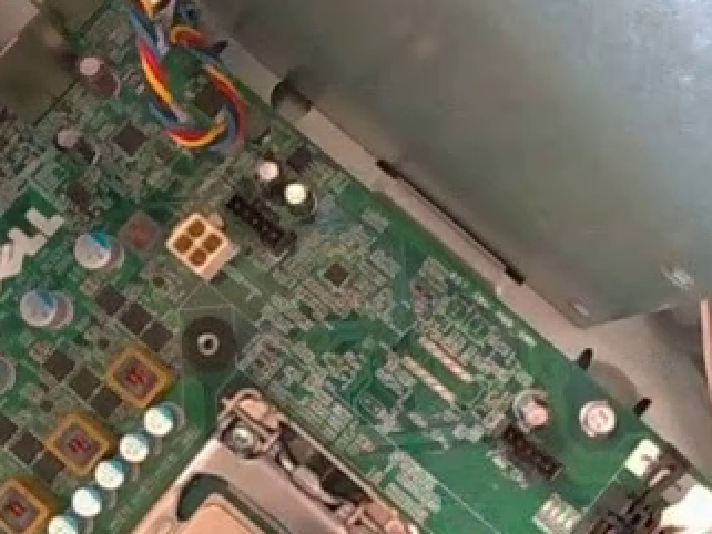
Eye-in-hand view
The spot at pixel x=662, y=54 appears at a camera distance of 83 millimetres.
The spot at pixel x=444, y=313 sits 195 millimetres from the camera.
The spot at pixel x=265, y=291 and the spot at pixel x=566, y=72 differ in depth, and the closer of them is the spot at pixel x=566, y=72.
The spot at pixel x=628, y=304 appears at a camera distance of 160 millimetres.
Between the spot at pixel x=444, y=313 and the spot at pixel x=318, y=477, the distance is 45 millimetres.
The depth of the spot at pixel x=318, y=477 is 188 millimetres.
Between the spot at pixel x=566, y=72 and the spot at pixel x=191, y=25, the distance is 112 millimetres.
